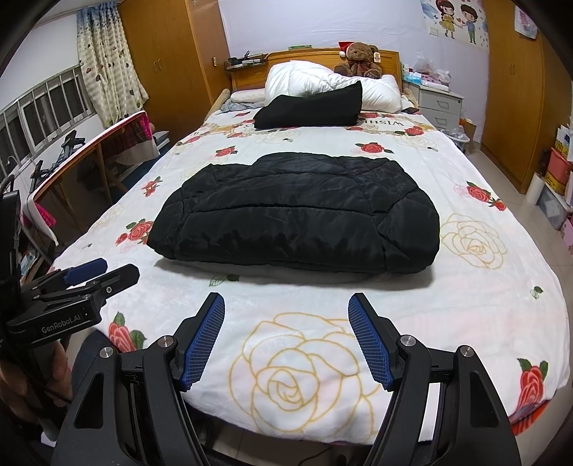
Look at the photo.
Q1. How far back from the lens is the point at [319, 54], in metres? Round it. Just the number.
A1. 1.27

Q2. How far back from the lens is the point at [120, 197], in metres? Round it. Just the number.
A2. 1.10

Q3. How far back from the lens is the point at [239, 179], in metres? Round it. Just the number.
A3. 0.39

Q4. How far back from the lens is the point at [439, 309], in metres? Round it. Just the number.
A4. 0.23

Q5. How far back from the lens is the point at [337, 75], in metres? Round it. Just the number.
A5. 1.00

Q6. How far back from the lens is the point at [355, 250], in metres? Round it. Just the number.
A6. 0.26

